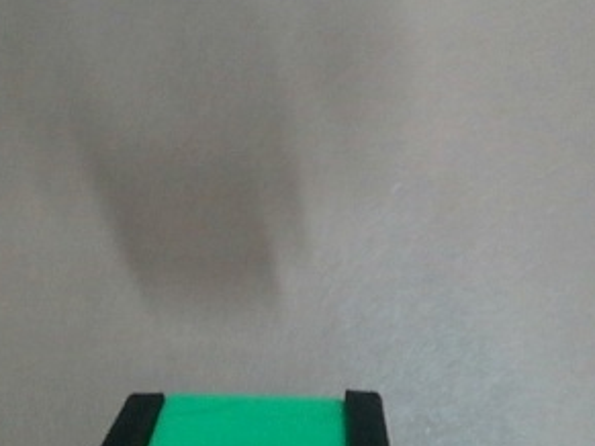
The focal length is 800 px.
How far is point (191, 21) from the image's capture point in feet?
0.675

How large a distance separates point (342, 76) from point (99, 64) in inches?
2.54

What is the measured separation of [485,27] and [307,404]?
11.0cm

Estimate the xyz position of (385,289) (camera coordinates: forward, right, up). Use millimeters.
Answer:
(216, 24, -18)

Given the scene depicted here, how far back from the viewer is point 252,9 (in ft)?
0.672

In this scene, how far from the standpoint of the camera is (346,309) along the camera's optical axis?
0.218 metres

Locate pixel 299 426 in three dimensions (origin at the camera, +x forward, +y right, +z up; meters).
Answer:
(0.146, 0.000, -0.037)

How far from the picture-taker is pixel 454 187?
0.211 meters

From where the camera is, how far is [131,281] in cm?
21.8

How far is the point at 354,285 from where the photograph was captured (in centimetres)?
21.7

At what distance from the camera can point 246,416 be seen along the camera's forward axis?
149 millimetres

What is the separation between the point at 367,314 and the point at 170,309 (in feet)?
0.176

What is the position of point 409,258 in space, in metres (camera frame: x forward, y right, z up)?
(0.215, 0.030, -0.009)

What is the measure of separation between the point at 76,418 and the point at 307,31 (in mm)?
123

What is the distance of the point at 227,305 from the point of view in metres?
0.219

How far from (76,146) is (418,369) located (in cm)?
11.0

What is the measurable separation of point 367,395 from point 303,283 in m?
0.062

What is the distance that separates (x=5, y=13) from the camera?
0.206 m
